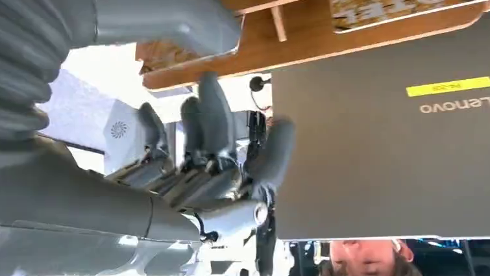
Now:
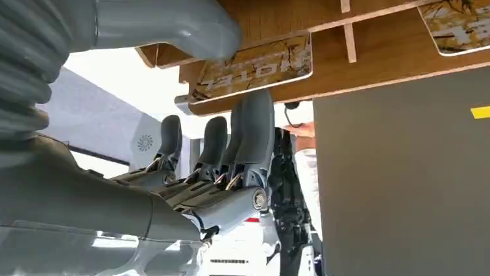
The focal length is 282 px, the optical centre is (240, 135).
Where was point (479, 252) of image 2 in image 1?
[403, 210]
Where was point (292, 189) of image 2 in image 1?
hidden
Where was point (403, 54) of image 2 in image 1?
[324, 34]
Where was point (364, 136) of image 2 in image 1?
[315, 114]
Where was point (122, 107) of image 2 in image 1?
[94, 93]
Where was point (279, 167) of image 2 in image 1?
[255, 152]
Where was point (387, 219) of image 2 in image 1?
[331, 186]
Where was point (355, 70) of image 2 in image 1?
[285, 48]
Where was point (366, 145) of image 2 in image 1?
[316, 122]
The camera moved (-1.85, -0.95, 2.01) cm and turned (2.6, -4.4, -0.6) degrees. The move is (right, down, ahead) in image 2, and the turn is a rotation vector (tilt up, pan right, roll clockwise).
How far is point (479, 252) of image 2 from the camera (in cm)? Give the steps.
Match in image 1: (403, 210)
Lens distortion: small
Corrected for the turn = (403, 210) rotated by (-2.6, 4.4, 0.6) degrees = (435, 230)
Parallax in x = 435 - 479 = -44 px
Pixels from centre = 435 - 240 = 195 px
Depth = (focal length * move right - pixels from centre * move ahead) / parallax = (282 * (-1.85) - 195 * 2.01) / (-44) = (-521.7 - 391.95) / (-44) = -913.65 / (-44) = 20.8 cm
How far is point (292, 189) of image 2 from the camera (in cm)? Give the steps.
Match in image 1: hidden, so can't triangulate
Estimated depth ~ 209.6 cm
